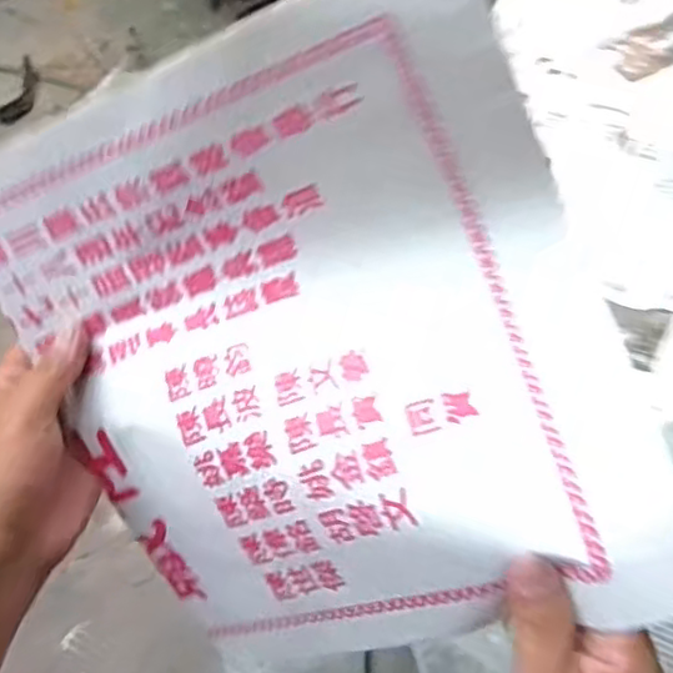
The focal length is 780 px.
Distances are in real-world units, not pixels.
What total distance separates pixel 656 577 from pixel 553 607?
0.141ft

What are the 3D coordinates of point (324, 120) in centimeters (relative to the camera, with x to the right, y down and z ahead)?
(-0.6, -9.7, 34.9)

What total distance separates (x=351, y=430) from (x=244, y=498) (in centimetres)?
7.0

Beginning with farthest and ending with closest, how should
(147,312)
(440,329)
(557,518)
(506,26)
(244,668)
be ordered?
(244,668), (506,26), (147,312), (440,329), (557,518)

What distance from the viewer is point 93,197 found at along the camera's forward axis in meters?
0.39

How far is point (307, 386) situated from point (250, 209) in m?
0.09

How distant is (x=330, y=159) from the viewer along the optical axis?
0.36 m

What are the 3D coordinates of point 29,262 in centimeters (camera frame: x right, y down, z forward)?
(-16.2, -3.9, 40.9)

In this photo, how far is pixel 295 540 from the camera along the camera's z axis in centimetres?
38.3

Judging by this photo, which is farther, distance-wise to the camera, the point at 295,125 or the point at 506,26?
the point at 506,26

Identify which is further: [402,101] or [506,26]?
[506,26]

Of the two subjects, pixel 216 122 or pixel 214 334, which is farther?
pixel 214 334

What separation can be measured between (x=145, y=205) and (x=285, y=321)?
9.0cm

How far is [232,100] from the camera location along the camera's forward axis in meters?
0.34

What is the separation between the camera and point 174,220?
0.39 metres

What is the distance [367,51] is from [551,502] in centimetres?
20.5

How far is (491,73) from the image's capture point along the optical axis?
330mm

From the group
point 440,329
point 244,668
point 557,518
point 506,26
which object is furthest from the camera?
point 244,668

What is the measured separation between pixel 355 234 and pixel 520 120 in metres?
0.09

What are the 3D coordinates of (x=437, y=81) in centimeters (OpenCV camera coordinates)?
(4.3, -10.9, 33.3)

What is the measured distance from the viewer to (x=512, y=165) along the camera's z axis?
35.1cm

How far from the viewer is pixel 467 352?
36.3 centimetres

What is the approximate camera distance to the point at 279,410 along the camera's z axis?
0.38 metres
